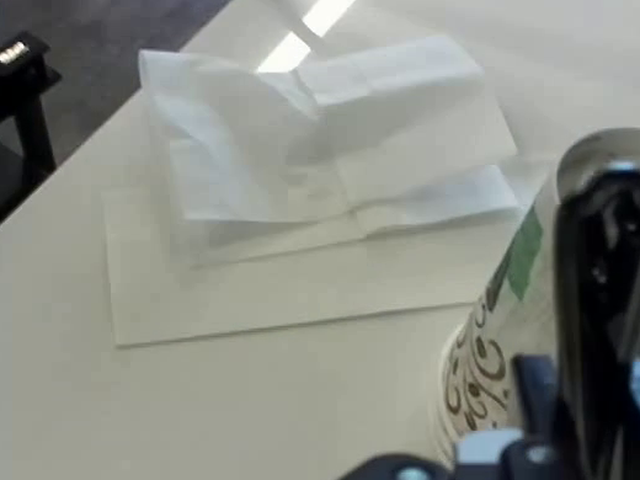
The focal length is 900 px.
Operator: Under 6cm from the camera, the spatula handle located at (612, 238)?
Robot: no
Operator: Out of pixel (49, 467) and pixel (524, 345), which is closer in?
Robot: pixel (524, 345)
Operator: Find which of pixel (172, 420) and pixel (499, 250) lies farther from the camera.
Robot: pixel (499, 250)
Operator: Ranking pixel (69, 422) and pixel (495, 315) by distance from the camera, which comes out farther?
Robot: pixel (69, 422)
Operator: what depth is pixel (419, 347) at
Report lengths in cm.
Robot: 37
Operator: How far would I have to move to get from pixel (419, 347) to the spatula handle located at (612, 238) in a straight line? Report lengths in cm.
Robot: 24
